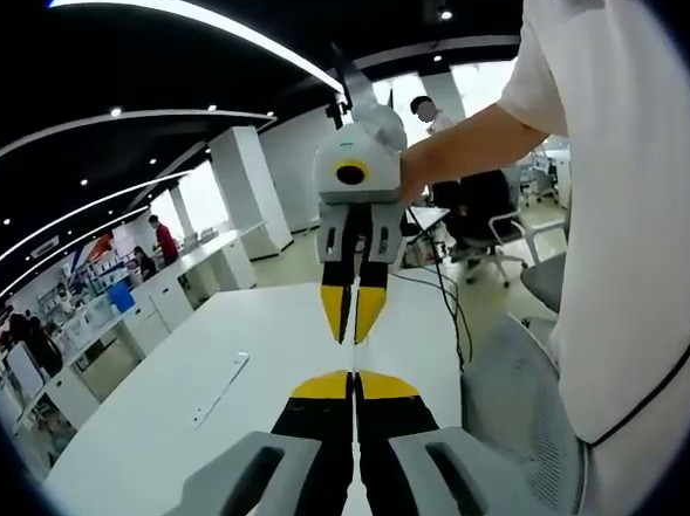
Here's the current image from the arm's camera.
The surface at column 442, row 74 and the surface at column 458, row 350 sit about 458.2 centimetres from each other.
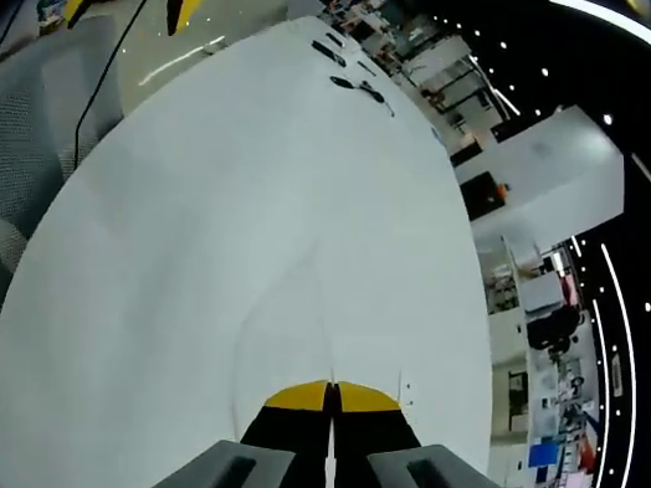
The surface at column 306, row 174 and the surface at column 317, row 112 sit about 22.6 centimetres from each other.
